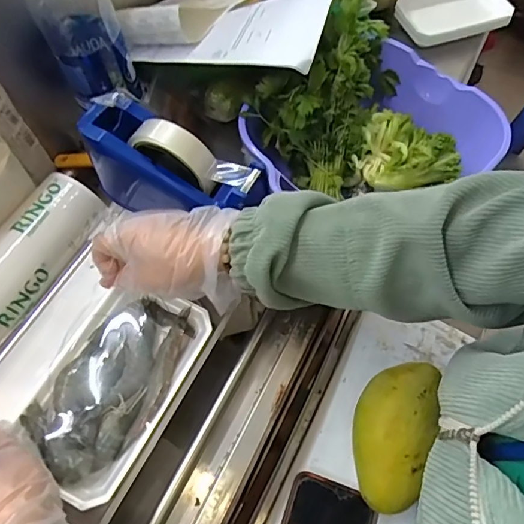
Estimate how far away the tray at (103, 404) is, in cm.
42.0
